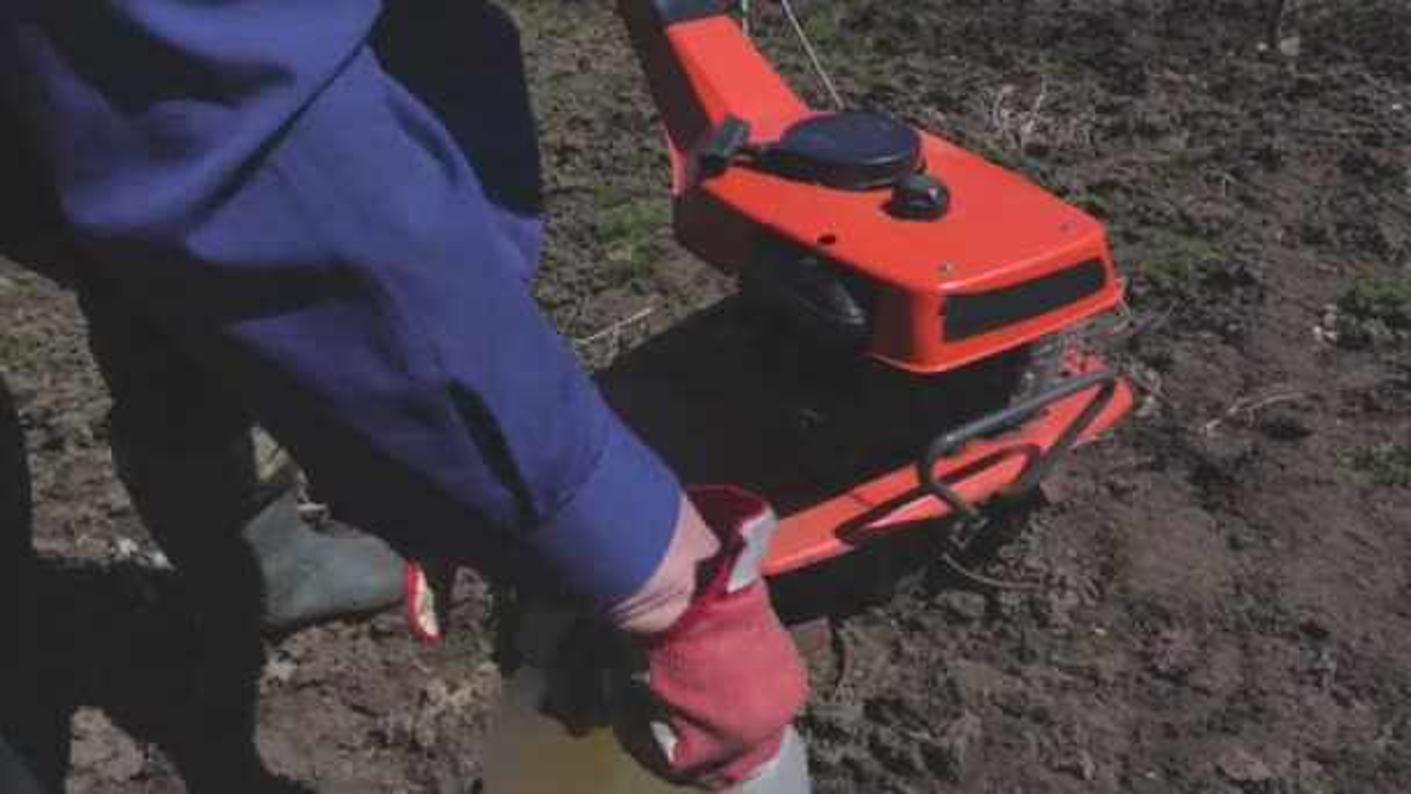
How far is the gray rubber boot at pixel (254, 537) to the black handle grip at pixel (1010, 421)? 71 cm.
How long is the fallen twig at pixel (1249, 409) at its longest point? 11 cm.
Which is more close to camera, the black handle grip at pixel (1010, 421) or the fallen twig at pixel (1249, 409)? The black handle grip.
